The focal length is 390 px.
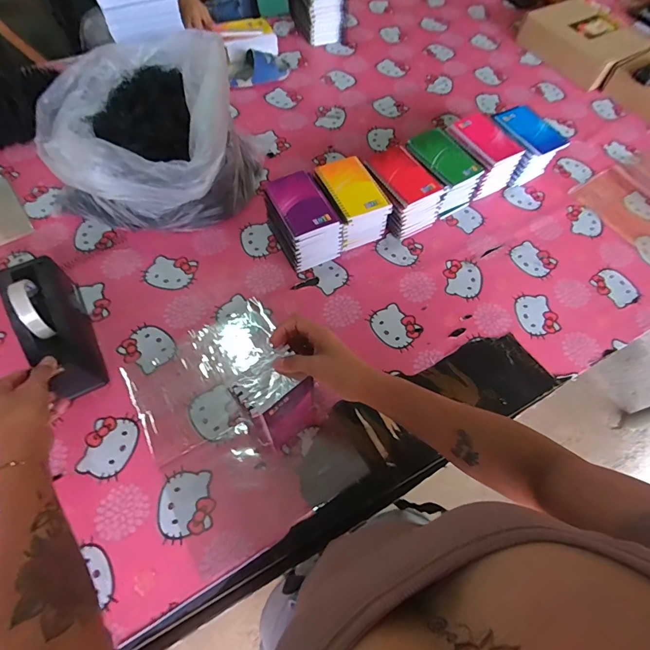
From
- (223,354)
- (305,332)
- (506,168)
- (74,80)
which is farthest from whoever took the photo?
(506,168)

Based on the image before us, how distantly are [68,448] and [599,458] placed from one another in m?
1.806

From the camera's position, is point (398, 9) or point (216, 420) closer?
point (216, 420)

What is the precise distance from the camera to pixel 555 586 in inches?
8.35

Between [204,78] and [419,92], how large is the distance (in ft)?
2.004

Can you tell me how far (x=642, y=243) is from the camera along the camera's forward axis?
0.809 m

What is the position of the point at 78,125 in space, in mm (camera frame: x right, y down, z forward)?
(-429, -348, 675)

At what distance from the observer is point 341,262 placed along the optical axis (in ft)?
2.370

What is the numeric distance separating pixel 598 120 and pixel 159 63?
106.8 centimetres

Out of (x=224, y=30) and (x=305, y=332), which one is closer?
(x=305, y=332)

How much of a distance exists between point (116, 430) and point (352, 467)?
34.6cm

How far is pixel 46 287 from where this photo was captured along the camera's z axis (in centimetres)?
57.0

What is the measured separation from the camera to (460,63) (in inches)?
42.68

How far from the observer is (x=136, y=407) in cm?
57.5

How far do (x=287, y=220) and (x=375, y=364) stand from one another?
0.911 ft

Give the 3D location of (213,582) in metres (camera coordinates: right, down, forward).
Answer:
(-0.138, 0.318, 0.479)

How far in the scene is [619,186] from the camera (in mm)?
898

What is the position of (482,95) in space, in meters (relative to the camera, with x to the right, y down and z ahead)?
(0.411, -0.598, 1.009)

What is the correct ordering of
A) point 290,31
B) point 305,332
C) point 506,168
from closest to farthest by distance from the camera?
point 305,332
point 506,168
point 290,31

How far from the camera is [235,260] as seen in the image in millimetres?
714

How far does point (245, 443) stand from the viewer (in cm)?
56.2

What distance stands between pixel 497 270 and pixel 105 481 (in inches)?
29.10
